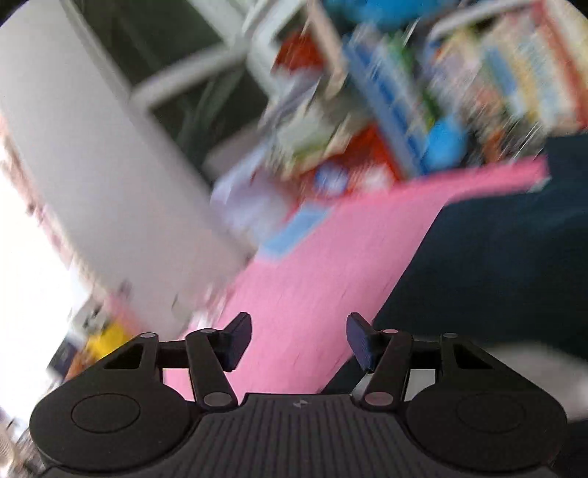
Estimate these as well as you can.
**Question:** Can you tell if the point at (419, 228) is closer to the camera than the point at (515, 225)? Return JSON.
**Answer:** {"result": false}

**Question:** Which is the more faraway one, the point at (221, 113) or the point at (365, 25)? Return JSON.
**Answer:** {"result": "point at (221, 113)"}

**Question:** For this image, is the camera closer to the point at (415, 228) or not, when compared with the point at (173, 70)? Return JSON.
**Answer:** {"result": true}

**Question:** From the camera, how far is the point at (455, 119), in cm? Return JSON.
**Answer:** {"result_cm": 33.8}

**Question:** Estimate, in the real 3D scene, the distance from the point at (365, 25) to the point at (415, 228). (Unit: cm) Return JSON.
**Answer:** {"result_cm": 32.8}

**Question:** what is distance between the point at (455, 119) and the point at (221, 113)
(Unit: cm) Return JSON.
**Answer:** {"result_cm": 59.5}

